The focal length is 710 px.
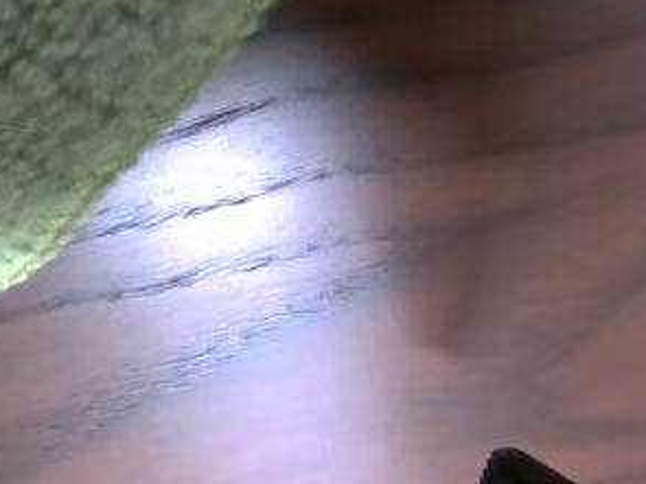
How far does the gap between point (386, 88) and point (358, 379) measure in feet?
0.162

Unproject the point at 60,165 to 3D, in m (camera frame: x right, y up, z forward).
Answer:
(-0.027, 0.008, 0.069)

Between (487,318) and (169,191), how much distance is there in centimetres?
5.1

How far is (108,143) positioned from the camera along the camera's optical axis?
0.227 feet

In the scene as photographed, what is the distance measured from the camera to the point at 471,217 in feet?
0.303

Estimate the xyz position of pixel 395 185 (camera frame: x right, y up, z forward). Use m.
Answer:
(0.008, 0.007, 0.085)

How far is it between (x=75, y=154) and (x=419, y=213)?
0.042 meters

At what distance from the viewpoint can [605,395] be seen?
0.127 meters

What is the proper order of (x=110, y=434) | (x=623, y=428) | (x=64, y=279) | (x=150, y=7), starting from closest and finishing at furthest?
(x=150, y=7)
(x=64, y=279)
(x=110, y=434)
(x=623, y=428)

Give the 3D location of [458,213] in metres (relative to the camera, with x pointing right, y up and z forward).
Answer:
(0.016, 0.004, 0.091)

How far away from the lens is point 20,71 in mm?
61

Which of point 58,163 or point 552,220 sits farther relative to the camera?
point 552,220

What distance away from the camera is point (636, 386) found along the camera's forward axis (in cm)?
12.7

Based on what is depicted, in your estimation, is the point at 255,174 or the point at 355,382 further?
the point at 355,382

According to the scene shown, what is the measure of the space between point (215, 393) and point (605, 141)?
6.0 centimetres

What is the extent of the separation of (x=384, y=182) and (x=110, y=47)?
0.118ft

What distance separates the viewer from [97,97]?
0.215ft

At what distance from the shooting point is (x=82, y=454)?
107 mm

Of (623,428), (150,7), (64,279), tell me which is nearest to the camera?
(150,7)

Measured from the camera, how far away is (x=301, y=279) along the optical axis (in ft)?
0.302

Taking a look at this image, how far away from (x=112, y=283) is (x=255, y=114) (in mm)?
28

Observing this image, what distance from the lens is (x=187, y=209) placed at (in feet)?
0.263

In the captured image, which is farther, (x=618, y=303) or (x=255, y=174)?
(x=618, y=303)
